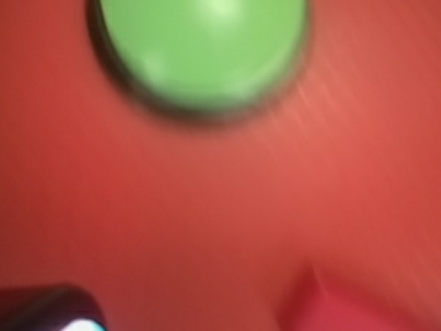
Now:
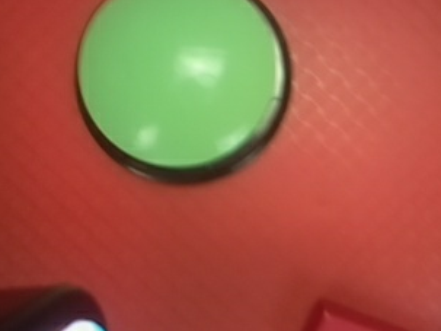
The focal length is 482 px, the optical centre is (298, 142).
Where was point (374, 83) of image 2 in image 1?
[384, 50]
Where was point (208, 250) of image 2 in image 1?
[199, 200]
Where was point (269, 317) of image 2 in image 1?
[255, 278]
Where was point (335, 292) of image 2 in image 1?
[324, 258]
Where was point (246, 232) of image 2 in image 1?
[241, 186]
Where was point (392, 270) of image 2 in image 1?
[381, 240]
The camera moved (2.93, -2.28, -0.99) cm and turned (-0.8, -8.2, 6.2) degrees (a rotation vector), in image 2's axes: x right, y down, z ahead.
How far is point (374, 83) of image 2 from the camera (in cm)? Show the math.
In image 1: (384, 50)
Lens distortion: small
With the camera's turn undone = (384, 50) rotated by (0.8, 8.2, -6.2) degrees = (446, 27)
Parallax in x = 446 − 374 = 72 px
Pixels from centre = 446 − 298 = 148 px
Depth = (focal length × move right − pixels from centre × move ahead) ÷ parallax = (482 × 2.93 − 148 × (-0.99)) ÷ 72 = (1412.26 − (-146.52)) ÷ 72 = 1558.78 ÷ 72 = 21.6 cm
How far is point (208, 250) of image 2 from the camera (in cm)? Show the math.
In image 1: (199, 200)
Lens distortion: small
With the camera's turn undone = (199, 200) rotated by (0.8, 8.2, -6.2) degrees = (276, 199)
Parallax in x = 276 − 208 = 68 px
Pixels from centre = 276 − 298 = -22 px
Depth = (focal length × move right − pixels from centre × move ahead) ÷ parallax = (482 × 2.93 − (-22) × (-0.99)) ÷ 68 = (1412.26 − 21.78) ÷ 68 = 1390.48 ÷ 68 = 20.4 cm
